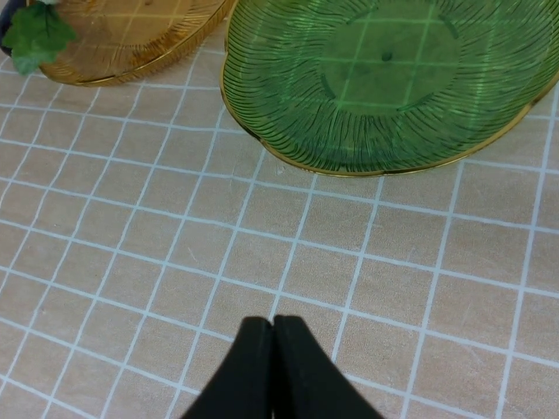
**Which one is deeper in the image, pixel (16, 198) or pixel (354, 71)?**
pixel (16, 198)

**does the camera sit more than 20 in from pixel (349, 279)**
no

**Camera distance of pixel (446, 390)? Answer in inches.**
around 11.6 in

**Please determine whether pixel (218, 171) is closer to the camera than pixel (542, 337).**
no

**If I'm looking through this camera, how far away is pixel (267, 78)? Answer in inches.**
around 15.2 in

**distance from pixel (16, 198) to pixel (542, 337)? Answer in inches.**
around 16.6 in

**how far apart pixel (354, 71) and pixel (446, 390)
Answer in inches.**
around 8.4 in

